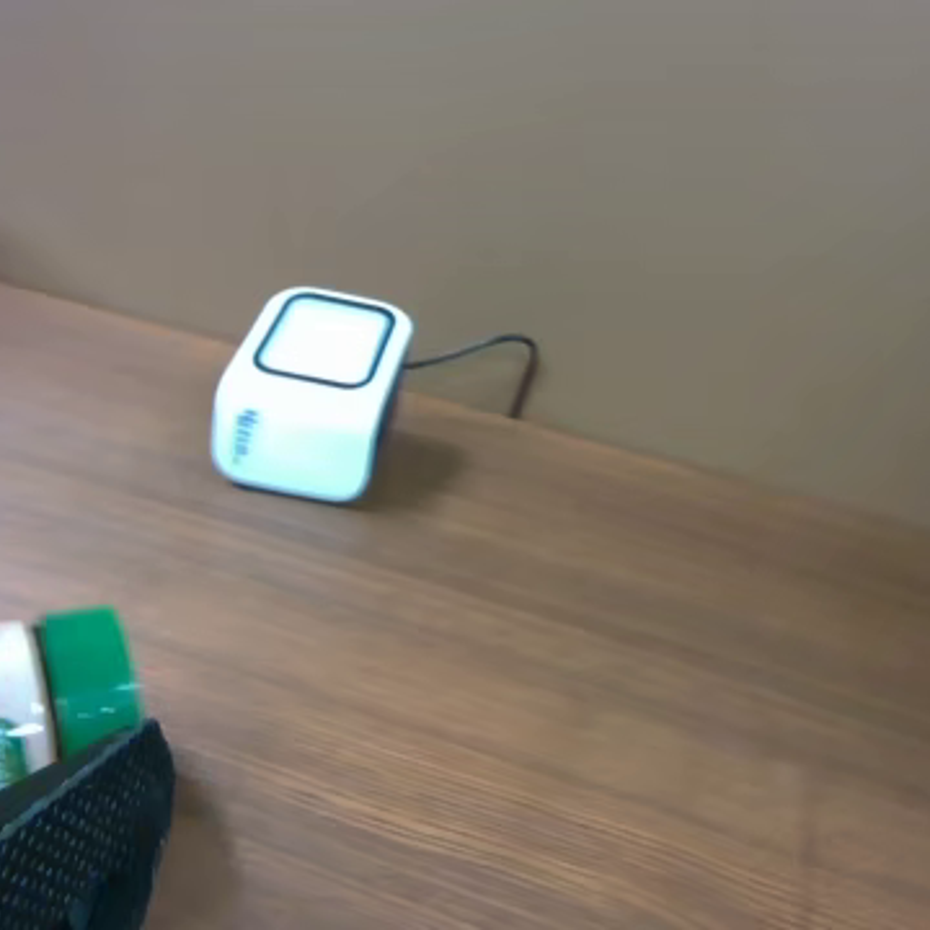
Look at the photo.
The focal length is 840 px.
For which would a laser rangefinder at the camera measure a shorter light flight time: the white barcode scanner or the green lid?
the green lid
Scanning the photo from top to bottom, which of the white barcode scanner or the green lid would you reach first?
the white barcode scanner
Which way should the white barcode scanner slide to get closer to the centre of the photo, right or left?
right
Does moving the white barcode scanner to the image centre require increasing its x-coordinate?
yes
